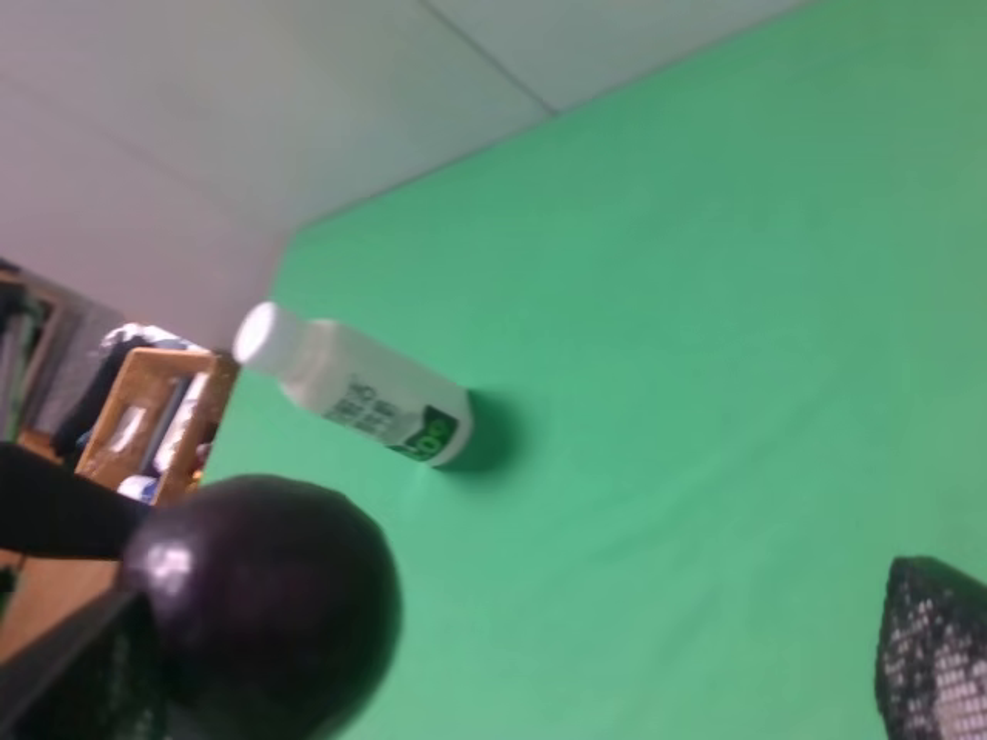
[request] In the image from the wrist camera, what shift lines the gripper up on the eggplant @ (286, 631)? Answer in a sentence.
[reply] Aiming the tool tip at the eggplant @ (286, 631) without moving forward requires 3.1 cm left and 0.2 cm down.
